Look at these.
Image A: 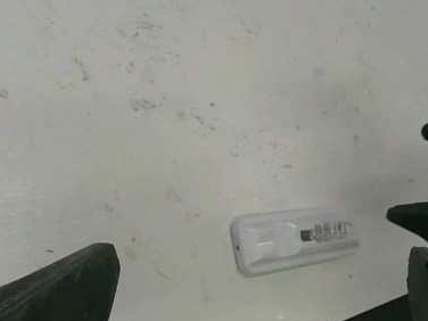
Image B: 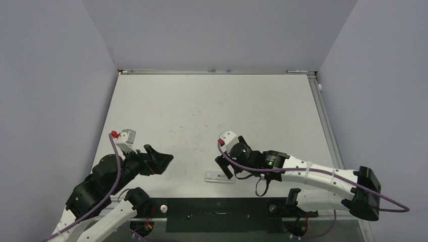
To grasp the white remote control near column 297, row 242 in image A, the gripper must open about 0.05 m.
